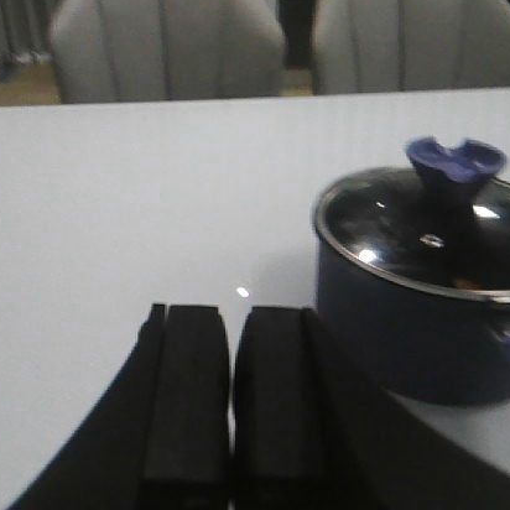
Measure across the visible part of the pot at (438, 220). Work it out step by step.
Physical size ≈ 15.4 cm
Opposite edges: (462, 404), (498, 150)
Size in pixels = sqrt((498 - 462)^2 + (404 - 150)^2) = 257 px
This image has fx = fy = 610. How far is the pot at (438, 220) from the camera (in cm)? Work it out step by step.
Distance from the camera = focal length * physical size / size in pixels = 610 * 15.4 / 257 = 36.6 cm
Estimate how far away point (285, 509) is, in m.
0.079
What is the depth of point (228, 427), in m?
0.085
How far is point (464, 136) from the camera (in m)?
0.791
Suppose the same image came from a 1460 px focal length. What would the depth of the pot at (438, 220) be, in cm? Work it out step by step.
Distance from the camera = focal length * physical size / size in pixels = 1460 * 15.4 / 257 = 87.5 cm
